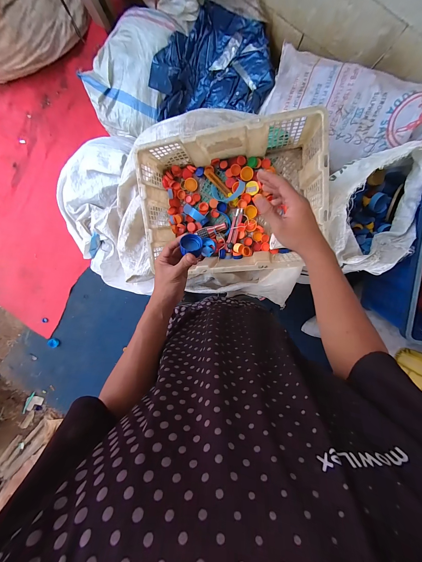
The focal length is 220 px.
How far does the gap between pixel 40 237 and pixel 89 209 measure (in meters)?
0.727

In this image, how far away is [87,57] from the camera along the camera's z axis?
1.226 metres

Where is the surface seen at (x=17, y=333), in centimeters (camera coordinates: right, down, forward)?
(-136.5, 37.0, 151.8)

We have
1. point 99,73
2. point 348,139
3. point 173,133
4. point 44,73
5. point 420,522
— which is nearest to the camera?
point 420,522

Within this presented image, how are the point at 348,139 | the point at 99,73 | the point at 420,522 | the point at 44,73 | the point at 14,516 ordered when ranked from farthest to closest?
1. the point at 44,73
2. the point at 99,73
3. the point at 348,139
4. the point at 14,516
5. the point at 420,522

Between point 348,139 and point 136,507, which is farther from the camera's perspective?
point 348,139

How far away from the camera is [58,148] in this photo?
4.573 feet

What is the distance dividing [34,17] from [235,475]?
1.914 m

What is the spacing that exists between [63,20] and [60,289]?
4.793 feet

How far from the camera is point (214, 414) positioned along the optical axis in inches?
9.45

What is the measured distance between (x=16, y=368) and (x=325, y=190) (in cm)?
214.0

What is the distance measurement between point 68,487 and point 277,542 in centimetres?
19.5

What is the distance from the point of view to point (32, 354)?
1.535 meters

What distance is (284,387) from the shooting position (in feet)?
0.954

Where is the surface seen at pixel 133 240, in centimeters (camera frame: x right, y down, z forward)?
(-28.2, -14.6, 78.3)

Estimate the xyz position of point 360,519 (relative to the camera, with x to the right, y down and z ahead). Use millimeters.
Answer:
(107, 171, 156)

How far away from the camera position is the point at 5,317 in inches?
59.58

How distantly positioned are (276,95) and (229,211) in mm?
520

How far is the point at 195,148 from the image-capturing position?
588mm

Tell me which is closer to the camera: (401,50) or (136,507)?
(136,507)

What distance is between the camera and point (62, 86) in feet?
4.323

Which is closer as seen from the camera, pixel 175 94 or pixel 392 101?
pixel 392 101

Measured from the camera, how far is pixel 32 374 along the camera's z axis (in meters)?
1.552
